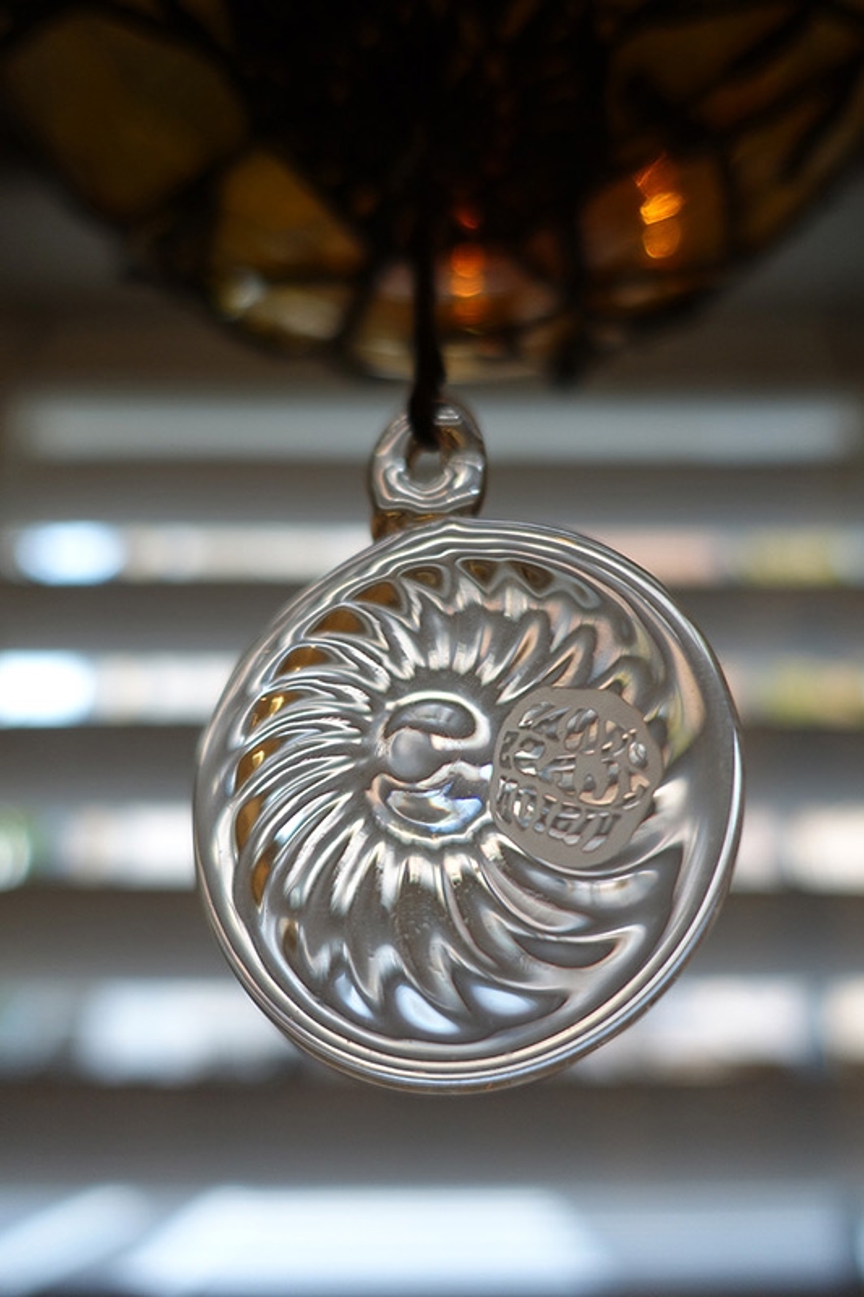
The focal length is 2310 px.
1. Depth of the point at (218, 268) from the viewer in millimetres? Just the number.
305
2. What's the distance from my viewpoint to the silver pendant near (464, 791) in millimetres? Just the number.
242
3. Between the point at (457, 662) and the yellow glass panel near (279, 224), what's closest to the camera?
point at (457, 662)
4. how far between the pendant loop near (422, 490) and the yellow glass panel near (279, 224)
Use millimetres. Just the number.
53
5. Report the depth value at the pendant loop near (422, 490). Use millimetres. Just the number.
265
